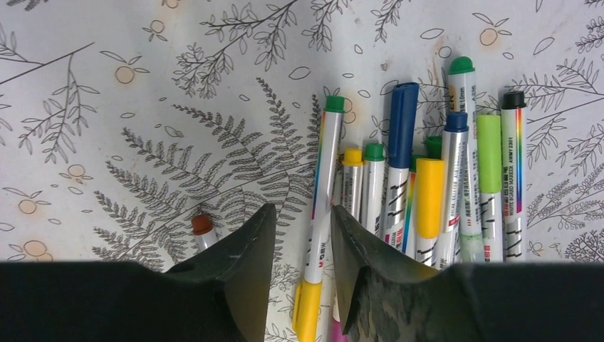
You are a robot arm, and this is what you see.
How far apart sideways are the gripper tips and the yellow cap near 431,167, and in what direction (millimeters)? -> 59 mm to the right
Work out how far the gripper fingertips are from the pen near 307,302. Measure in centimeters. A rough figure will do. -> 6 cm
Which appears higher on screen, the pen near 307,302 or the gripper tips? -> the gripper tips
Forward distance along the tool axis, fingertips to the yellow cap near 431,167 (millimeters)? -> 12 mm
